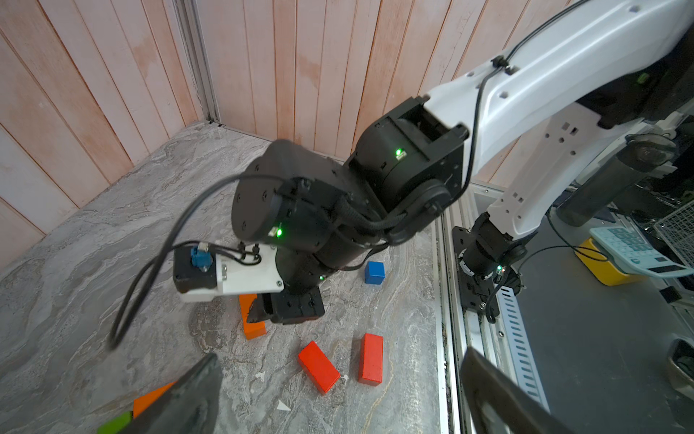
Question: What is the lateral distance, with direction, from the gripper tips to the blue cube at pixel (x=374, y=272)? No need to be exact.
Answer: Right: 61 millimetres.

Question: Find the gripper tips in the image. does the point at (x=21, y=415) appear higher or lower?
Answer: Lower.

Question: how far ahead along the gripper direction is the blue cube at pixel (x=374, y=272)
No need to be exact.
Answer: Around 295 millimetres.

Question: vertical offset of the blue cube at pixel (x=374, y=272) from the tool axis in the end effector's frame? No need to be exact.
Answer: Down: 190 millimetres.

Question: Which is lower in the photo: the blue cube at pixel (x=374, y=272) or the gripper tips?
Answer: The gripper tips.

